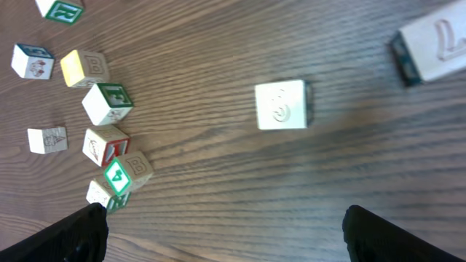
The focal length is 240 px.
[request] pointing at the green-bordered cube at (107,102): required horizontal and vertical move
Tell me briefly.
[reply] Approximately 116mm left and 3mm up.
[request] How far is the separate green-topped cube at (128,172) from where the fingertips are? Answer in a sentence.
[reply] It's 158mm.
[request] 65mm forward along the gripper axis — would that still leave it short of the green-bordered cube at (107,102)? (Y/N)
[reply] Y
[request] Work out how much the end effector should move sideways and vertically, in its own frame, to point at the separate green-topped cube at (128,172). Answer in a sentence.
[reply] Shift 97mm left and 56mm down.
